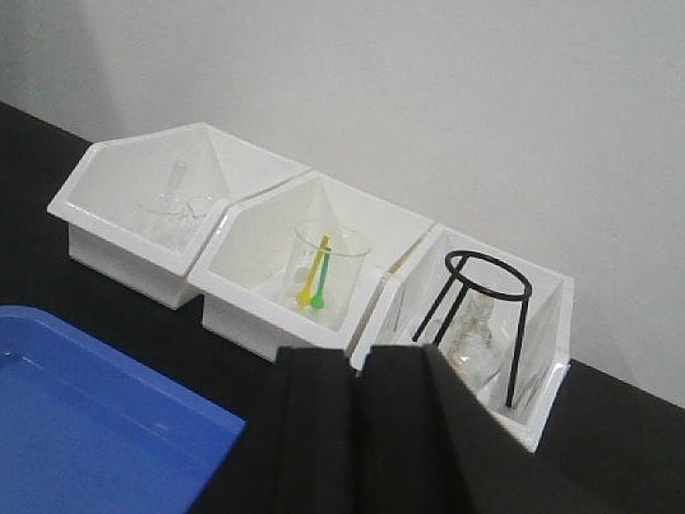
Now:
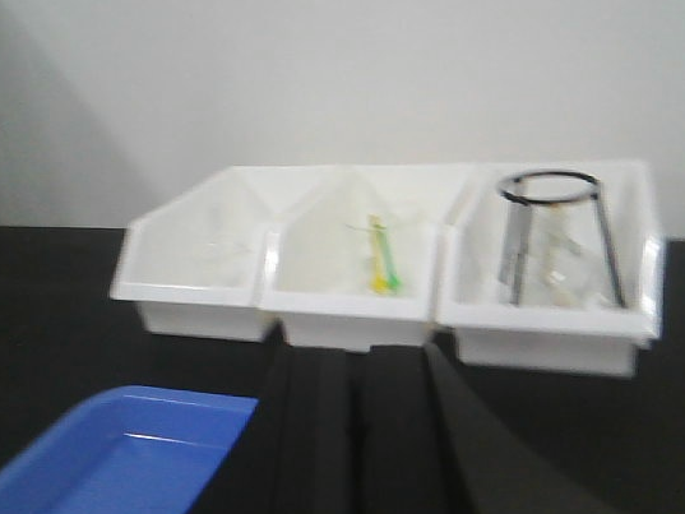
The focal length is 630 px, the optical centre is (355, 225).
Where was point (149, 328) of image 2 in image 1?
[71, 253]
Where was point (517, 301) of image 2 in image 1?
hidden
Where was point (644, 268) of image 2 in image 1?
[541, 379]
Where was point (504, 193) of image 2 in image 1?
[449, 264]
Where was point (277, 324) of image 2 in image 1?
[197, 301]
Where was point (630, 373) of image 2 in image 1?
hidden
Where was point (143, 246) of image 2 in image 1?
[96, 175]
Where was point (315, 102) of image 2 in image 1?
[309, 101]
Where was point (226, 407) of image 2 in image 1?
[125, 368]
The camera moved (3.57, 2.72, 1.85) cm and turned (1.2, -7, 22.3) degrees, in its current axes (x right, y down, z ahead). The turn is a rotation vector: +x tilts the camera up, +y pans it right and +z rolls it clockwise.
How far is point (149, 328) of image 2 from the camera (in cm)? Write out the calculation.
In image 1: (71, 253)
Lens distortion: small
With the camera's turn undone = (71, 253) rotated by (-1.2, 7, -22.3) degrees = (189, 351)
Shift in x = 189 - 149 = 40 px
Pixels from centre = 189 - 355 = -166 px
Depth = (focal length · move right - pixels from centre · move ahead) / shift = (630 · 3.57 - (-166) · 1.85) / 40 = (2249.1 - (-307.1)) / 40 = 2556.2 / 40 = 63.9 cm
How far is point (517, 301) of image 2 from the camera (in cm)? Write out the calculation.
In image 1: hidden, so can't triangulate
Depth by eye ≈ 52.3 cm
